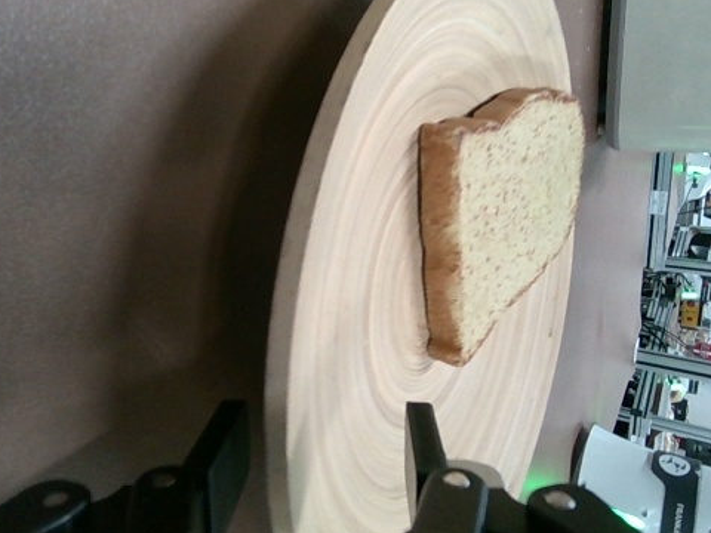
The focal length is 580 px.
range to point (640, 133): 25.5 in
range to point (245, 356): 7.4 in
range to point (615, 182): 31.8 in
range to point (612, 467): 30.9 in
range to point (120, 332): 5.8 in
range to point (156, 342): 6.2 in
